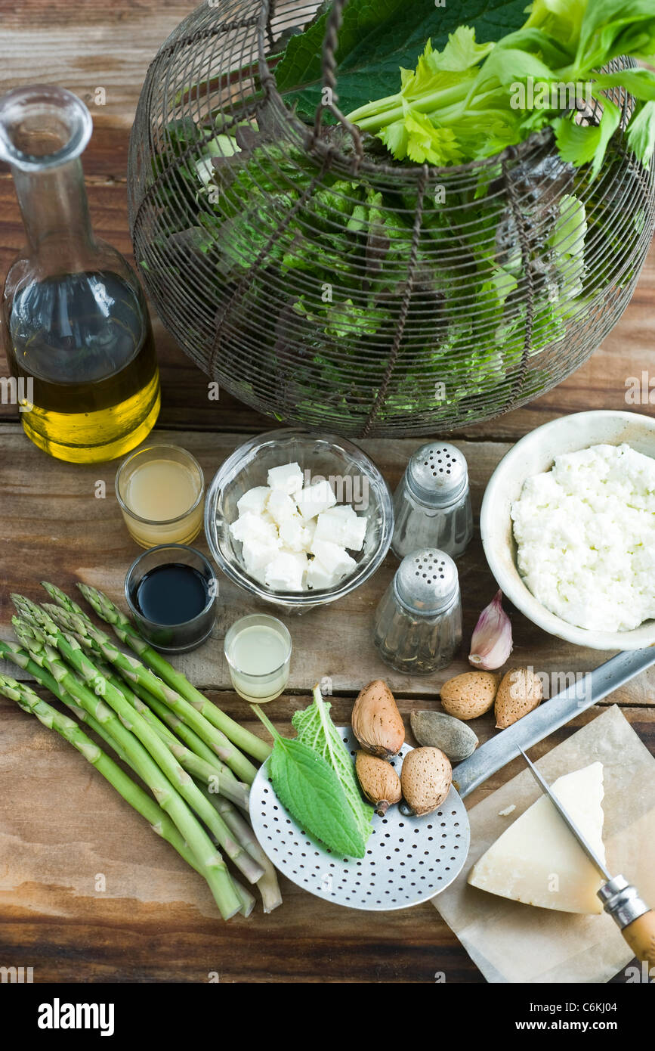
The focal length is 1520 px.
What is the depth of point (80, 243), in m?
0.794
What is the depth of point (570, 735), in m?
0.840
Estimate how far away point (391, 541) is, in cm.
87.6
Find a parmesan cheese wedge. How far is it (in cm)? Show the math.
Pixel: (550, 849)
Endpoints: (512, 900), (601, 764)
Span in the image = √((601 - 512)² + (900 - 764)²) = 163 px
Physical span ≈ 8.5 cm
Distance = focal length · physical span / span in the image = 1520 · 8.5 / 163 = 79.3 cm
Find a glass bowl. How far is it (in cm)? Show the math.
Pixel: (318, 463)
Endpoints: (205, 508), (391, 506)
Span in the image = √((391 - 205)² + (508 - 506)²) = 186 px
Physical span ≈ 10.7 cm
Distance = focal length · physical span / span in the image = 1520 · 10.7 / 186 = 87.4 cm
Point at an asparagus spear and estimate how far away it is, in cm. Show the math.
Pixel: (145, 771)
Endpoints: (16, 618), (239, 908)
Span in the image = √((239 - 16)² + (908 - 618)²) = 366 px
Physical span ≈ 19.4 cm
Distance = focal length · physical span / span in the image = 1520 · 19.4 / 366 = 80.6 cm
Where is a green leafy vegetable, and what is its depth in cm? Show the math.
Pixel: (316, 794)
Endpoints: (253, 705), (363, 857)
Span in the image = √((363 - 253)² + (857 - 705)²) = 188 px
Physical span ≈ 9.6 cm
Distance = focal length · physical span / span in the image = 1520 · 9.6 / 188 = 77.6 cm
